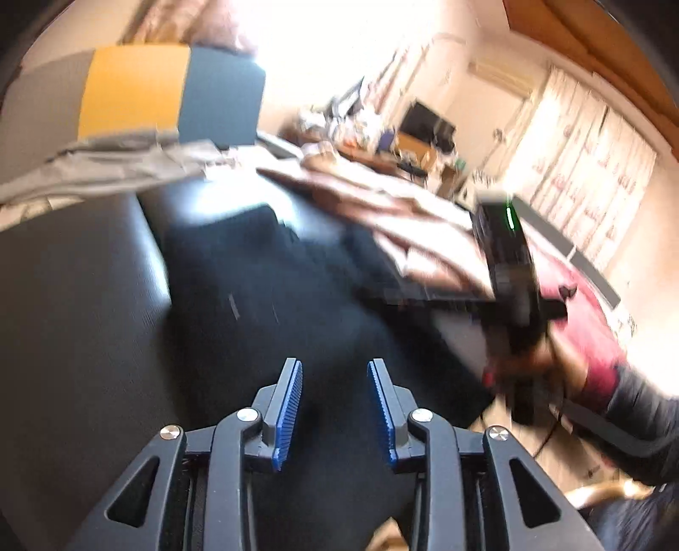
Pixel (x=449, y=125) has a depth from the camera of 7.5 feet.
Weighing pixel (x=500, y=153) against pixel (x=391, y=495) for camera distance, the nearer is pixel (x=391, y=495).
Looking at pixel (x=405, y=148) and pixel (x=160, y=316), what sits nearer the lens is pixel (x=160, y=316).
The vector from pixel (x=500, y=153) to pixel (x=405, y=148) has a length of 4.7 feet.
